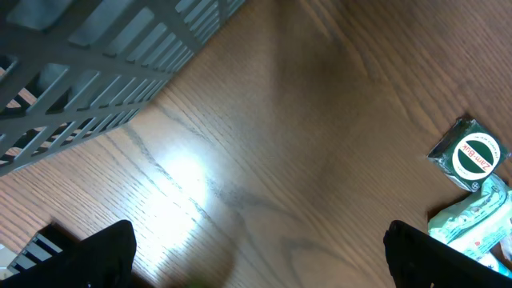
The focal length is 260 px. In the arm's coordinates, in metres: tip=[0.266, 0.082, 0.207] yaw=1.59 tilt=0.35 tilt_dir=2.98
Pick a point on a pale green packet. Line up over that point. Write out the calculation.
Pale green packet: pixel (465, 214)
Spot straight below the gripper: (245, 151)
Gap right in the picture: about 0.261 m
Gap up in the picture: about -0.070 m
Picture right, in the arm's axes = (cos(yaw), sin(yaw)) = (cos(1.59), sin(1.59)) = (-0.019, 1.000)
Picture up, in the arm's axes = (-sin(yaw), cos(yaw)) = (-1.000, -0.019)
Move = gap right * picture right + gap up * picture up = 0.261 * (-0.019, 1.000) + (-0.070) * (-1.000, -0.019) = (0.065, 0.262) m
New position = tip + move = (0.266, 0.082) + (0.065, 0.262) = (0.331, 0.344) m
Distance to move = sqrt(0.065^2 + 0.262^2) = 0.270 m
Lined up to begin with (within 0.02 m)? 0.270 >= 0.02, so no
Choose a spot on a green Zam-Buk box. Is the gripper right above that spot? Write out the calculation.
Green Zam-Buk box: pixel (468, 153)
Spot straight below the gripper: (245, 151)
Gap right in the picture: about 0.257 m
Gap up in the picture: about 0.004 m
Picture right, in the arm's axes = (cos(yaw), sin(yaw)) = (cos(1.59), sin(1.59)) = (-0.019, 1.000)
Picture up, in the arm's axes = (-sin(yaw), cos(yaw)) = (-1.000, -0.019)
Move = gap right * picture right + gap up * picture up = 0.257 * (-0.019, 1.000) + 0.004 * (-1.000, -0.019) = (-0.009, 0.257) m
New position = tip + move = (0.266, 0.082) + (-0.009, 0.257) = (0.257, 0.339) m
Distance to move = sqrt((-0.009)^2 + 0.257^2) = 0.257 m
Lined up (within 0.02 m)? 0.257 >= 0.02, so no
